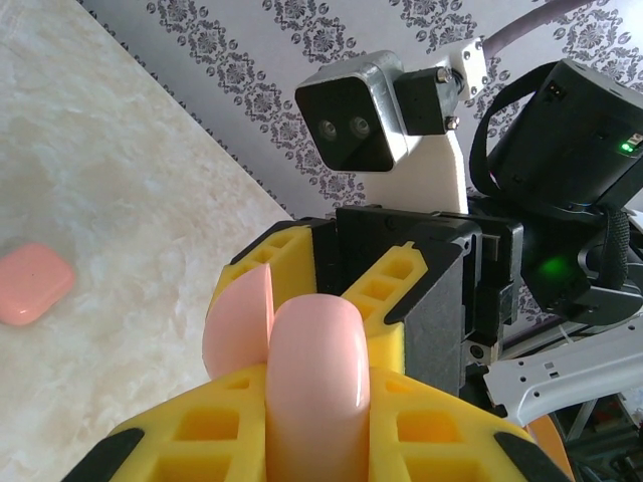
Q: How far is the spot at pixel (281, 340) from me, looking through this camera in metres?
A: 0.075
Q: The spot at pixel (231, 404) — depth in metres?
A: 0.072
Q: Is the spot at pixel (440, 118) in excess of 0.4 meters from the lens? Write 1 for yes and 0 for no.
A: 0
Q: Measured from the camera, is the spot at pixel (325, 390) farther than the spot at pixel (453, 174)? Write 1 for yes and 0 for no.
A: 0
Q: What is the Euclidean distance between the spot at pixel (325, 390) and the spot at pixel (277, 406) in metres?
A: 0.009
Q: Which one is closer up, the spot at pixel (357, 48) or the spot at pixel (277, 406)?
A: spot at pixel (277, 406)
